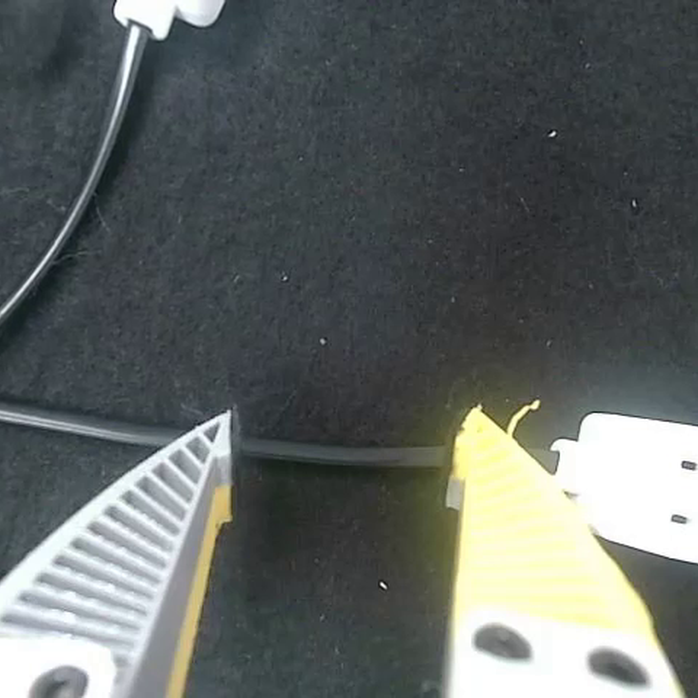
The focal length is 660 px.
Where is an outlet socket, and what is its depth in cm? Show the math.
Pixel: (685, 495)
Edge pixels: (659, 555), (685, 425)
Span in the image = sqrt((685 - 659)^2 + (555 - 425)^2) = 133 px
Actual span: about 2.9 cm
Depth = focal length * actual span / span in the image = 660 * 2.9 / 133 = 14.4 cm
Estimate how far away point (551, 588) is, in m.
0.09
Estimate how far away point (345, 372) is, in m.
0.15
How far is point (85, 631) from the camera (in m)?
0.08
